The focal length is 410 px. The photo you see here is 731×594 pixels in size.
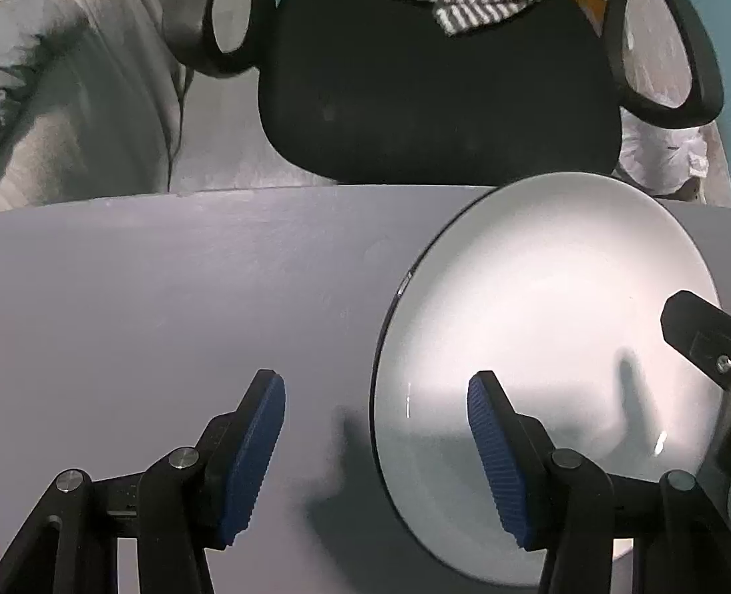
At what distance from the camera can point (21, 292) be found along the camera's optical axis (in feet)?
0.596

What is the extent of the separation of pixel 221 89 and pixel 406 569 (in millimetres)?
1052

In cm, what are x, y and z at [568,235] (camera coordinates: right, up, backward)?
(8.6, 2.5, -15.8)

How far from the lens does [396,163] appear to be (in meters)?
0.438

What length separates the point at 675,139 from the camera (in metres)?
0.535

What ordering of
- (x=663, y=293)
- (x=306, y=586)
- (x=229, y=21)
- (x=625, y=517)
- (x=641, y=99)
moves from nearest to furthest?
(x=625, y=517) → (x=663, y=293) → (x=306, y=586) → (x=641, y=99) → (x=229, y=21)

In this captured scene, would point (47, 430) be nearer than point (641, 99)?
Yes

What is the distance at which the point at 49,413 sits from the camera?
17.8cm

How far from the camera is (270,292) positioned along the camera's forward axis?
18.8cm

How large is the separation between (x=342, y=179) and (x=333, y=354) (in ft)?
1.035

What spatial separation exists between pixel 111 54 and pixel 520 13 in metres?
0.723

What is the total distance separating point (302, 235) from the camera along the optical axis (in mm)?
190

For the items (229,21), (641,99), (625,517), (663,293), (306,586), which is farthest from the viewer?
(229,21)

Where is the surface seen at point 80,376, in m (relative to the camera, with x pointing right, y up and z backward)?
(-0.155, -0.045, -0.181)

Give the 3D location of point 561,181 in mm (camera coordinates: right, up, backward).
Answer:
(76, 44, -142)

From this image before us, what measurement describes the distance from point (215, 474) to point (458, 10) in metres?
0.554

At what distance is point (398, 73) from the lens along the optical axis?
16.83 inches

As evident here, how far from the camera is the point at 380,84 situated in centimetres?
42.6

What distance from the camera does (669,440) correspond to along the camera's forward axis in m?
0.153

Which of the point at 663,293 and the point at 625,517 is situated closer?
the point at 625,517

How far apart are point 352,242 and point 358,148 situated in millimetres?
278

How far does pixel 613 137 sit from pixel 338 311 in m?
0.465

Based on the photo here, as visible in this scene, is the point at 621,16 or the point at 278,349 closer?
the point at 278,349
